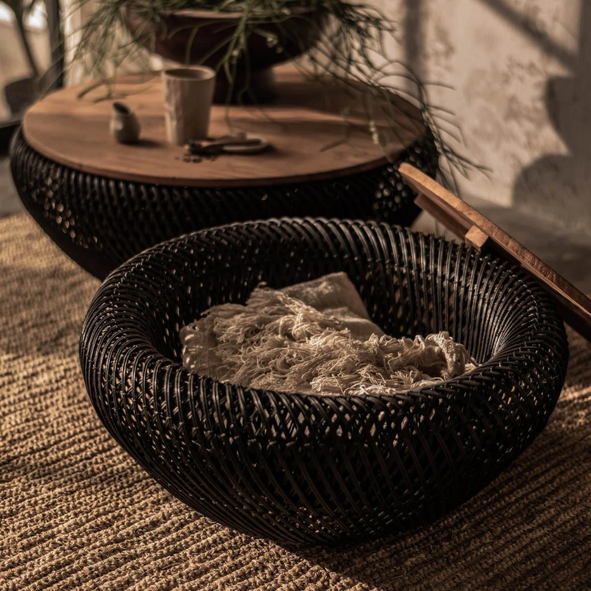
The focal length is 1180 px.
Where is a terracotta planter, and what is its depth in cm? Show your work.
Location: (215, 40)
Edges: (129, 30), (308, 49)
Span in the image = √((308 - 129)² + (49 - 30)²) = 180 px
True span ≈ 34.4 cm
Depth = focal length · true span / span in the image = 1180 · 34.4 / 180 = 225.5 cm
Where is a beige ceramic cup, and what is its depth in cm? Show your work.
Location: (187, 102)
Edges: (183, 145), (192, 67)
Span in the image = √((192 - 183)² + (145 - 67)²) = 79 px
True span ≈ 14.0 cm
Depth = focal length · true span / span in the image = 1180 · 14.0 / 79 = 209.1 cm
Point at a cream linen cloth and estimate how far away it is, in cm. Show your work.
Location: (315, 343)
Edges: (180, 334), (471, 360)
Span in the image = √((471 - 180)² + (360 - 334)²) = 292 px
True span ≈ 43.5 cm
Depth = focal length · true span / span in the image = 1180 · 43.5 / 292 = 175.8 cm
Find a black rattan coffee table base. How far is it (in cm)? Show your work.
Location: (187, 209)
Edges: (29, 209), (435, 173)
Span in the image = √((435 - 29)² + (209 - 173)²) = 408 px
True span ≈ 70.8 cm
Depth = focal length · true span / span in the image = 1180 · 70.8 / 408 = 204.8 cm
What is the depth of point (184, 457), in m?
1.583
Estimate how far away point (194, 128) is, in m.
2.124
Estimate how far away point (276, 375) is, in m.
1.710
